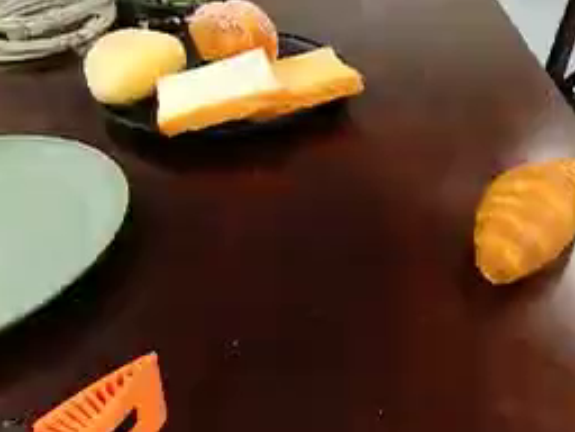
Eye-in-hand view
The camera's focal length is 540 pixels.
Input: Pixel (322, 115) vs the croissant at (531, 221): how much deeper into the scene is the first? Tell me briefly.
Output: Pixel (322, 115) sits deeper in the scene than the croissant at (531, 221), by 21.1 centimeters.
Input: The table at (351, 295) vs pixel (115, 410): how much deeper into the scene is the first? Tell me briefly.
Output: The table at (351, 295) sits deeper in the scene than pixel (115, 410), by 17.3 centimeters.
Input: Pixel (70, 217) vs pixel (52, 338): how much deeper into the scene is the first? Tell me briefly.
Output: Pixel (70, 217) sits deeper in the scene than pixel (52, 338), by 8.0 centimeters.
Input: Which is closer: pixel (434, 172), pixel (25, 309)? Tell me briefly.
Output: Of pixel (25, 309) and pixel (434, 172), the one nearer the lens is pixel (25, 309).
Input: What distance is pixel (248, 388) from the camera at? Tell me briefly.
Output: Pixel (248, 388) appears at a camera distance of 28.1 centimeters.
